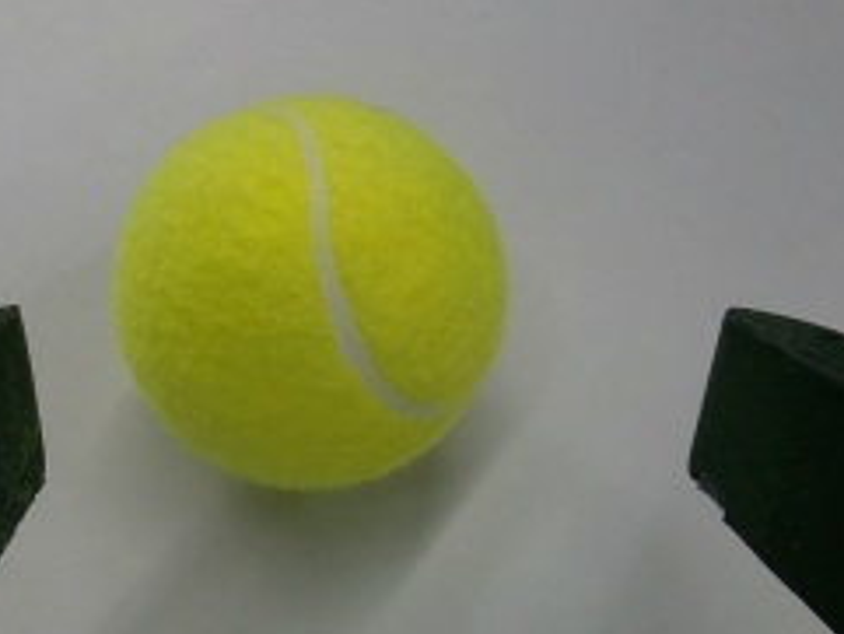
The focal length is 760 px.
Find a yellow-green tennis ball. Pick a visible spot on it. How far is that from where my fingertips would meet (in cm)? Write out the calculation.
Where the fingertips would meet: at (351, 377), depth ≈ 10.8 cm
Yellow-green tennis ball: at (309, 285), depth ≈ 10.1 cm
Ahead = object depth − fingertip depth = 10.1 − 10.8 = -0.7 cm
Right of the fingertips ≈ -0.6 cm
Down from the fingertips ≈ -1.2 cm
Total distance = √(ahead² + right² + down²) = √((-0.7)² + (-0.6)² + (-1.2)²) = 1.5 cm
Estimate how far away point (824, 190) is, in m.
0.205
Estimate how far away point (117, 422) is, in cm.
15.4
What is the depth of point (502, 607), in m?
0.141
